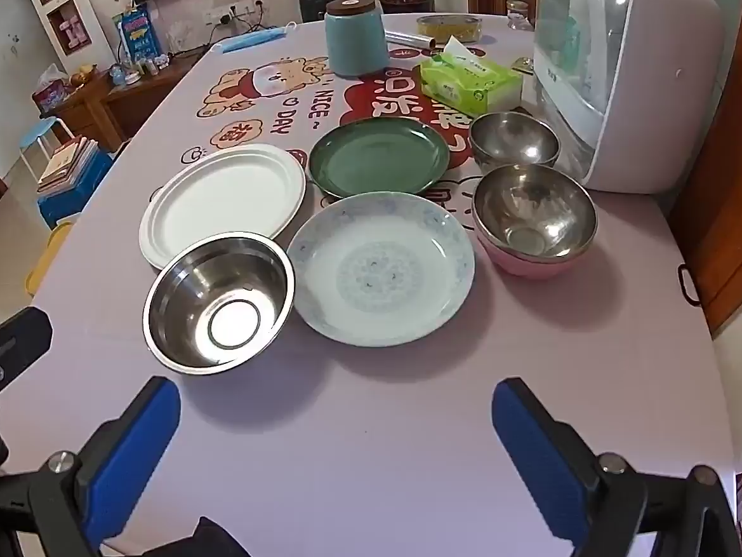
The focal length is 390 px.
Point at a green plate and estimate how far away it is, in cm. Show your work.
Position in the image: (374, 153)
Edges: (309, 160), (448, 153)
Span in the image = sqrt((448 - 309)**2 + (160 - 153)**2) = 139 px
Physical span ~ 17.4 cm
Distance from the camera = focal length * physical span / span in the image = 390 * 17.4 / 139 = 48.8 cm
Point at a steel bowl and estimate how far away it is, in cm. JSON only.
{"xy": [533, 216], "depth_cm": 34.0}
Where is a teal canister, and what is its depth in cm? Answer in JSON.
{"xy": [353, 27], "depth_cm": 56.1}
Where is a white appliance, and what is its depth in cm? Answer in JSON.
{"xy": [628, 35], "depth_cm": 22.2}
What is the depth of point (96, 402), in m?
0.34
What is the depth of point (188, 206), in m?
0.50
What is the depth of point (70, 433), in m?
0.32
